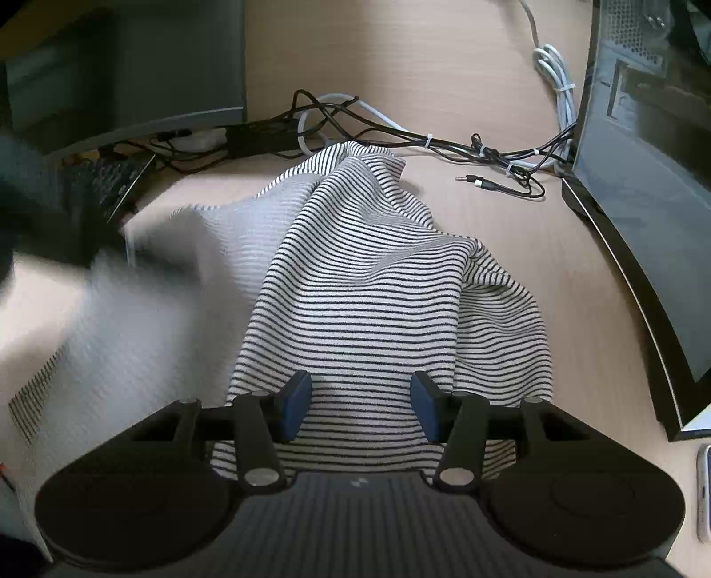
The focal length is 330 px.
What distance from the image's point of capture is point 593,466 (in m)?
0.05

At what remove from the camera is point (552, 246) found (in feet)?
0.88

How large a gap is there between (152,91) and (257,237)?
0.855 feet

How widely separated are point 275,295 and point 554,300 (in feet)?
0.63

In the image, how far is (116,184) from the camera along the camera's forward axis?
0.30 metres

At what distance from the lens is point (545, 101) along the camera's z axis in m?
0.34

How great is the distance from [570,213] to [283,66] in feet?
1.41

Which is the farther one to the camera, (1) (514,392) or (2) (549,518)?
(1) (514,392)

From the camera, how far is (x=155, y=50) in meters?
0.23

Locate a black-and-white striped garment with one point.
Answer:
(378,288)

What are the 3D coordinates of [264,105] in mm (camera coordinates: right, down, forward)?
(-150, -297, 427)

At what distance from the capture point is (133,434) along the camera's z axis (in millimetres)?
62

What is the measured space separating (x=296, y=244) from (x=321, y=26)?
38.1 cm

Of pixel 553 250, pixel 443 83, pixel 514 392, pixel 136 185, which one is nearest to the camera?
pixel 514 392

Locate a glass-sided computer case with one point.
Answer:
[645, 200]

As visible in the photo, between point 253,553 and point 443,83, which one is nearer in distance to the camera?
point 253,553

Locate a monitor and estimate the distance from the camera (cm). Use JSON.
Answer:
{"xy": [124, 66], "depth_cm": 23.8}

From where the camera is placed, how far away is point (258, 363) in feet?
0.47

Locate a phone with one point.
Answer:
[705,494]

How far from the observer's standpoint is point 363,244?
18.7 cm

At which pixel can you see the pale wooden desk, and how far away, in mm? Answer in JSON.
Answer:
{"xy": [445, 57], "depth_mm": 339}

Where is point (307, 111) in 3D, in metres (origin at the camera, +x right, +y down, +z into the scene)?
(-0.067, -0.229, 0.353)
